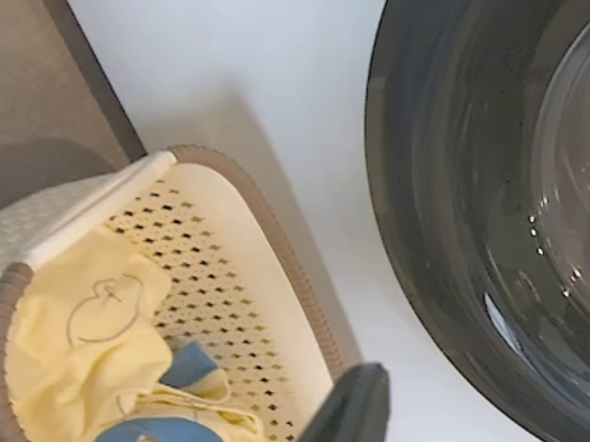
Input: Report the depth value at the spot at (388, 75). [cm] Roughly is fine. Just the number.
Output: 45
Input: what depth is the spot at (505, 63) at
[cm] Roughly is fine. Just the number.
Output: 42
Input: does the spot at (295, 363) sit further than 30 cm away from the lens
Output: yes
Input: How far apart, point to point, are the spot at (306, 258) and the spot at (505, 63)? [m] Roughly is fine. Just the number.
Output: 0.25
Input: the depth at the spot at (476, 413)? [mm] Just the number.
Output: 618
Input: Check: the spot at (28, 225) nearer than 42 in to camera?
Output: yes
